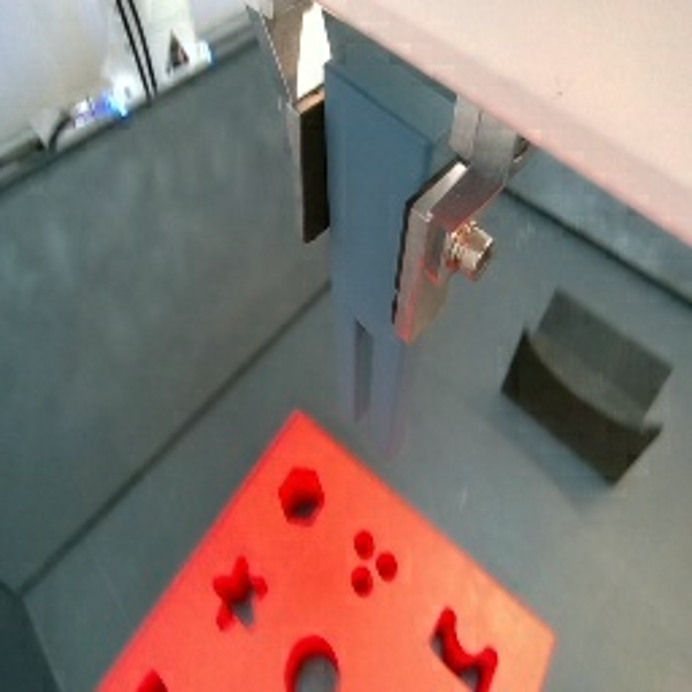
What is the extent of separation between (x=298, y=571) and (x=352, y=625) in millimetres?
48

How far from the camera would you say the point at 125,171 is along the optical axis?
391 mm

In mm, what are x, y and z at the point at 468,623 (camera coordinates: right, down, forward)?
(91, 143, 291)

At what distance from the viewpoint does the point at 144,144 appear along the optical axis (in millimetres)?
399

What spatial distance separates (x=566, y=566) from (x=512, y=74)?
0.373m

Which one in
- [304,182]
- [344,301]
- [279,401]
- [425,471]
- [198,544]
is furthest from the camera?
[279,401]

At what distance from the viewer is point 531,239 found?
548 millimetres

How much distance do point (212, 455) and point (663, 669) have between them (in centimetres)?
39.5

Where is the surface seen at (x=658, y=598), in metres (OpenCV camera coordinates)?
(0.262, 0.153, 0.343)

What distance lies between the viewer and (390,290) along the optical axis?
0.157 metres

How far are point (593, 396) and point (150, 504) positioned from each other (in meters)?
0.440

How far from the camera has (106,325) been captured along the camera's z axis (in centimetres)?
38.3

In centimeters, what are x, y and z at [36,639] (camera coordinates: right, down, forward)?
(-24.1, 17.4, 33.5)

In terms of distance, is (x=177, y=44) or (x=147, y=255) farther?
(x=177, y=44)

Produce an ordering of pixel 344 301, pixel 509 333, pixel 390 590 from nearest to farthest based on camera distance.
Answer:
pixel 344 301 → pixel 390 590 → pixel 509 333

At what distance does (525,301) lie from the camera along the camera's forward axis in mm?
498

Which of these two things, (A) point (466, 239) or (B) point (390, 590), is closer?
(A) point (466, 239)

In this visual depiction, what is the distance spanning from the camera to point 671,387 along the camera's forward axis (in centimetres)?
43.7

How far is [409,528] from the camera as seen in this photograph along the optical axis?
0.323 meters

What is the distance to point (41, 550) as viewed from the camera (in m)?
0.358

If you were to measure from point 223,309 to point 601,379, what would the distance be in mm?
396

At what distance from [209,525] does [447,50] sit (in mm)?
367

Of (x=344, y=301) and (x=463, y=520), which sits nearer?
(x=344, y=301)
